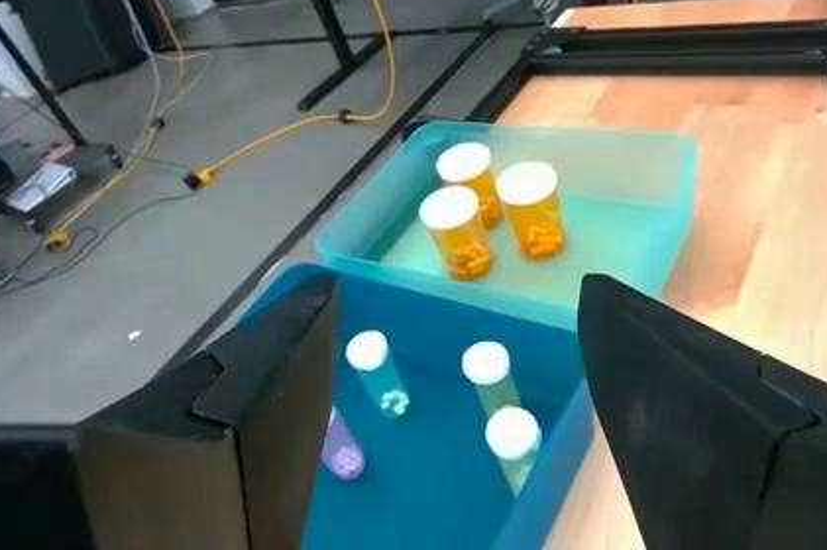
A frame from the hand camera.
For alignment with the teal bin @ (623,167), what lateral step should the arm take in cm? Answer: Lining my fingers up with the teal bin @ (623,167) takes a sideways move of 16.7 centimetres to the right.
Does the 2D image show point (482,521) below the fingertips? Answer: Yes.
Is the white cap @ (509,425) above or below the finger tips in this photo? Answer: In the photo, the white cap @ (509,425) is below the finger tips.
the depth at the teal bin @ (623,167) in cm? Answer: Seen from the camera, the teal bin @ (623,167) lies at a depth of 51.2 centimetres.
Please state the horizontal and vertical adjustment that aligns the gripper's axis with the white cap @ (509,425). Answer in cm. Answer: Aligning the claw with the white cap @ (509,425) in the end effector's frame takes 4.6 centimetres to the right and 16.7 centimetres down.
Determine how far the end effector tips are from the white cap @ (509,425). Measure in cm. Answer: Straight-line range from the fingertips to the white cap @ (509,425): 24.7 centimetres.
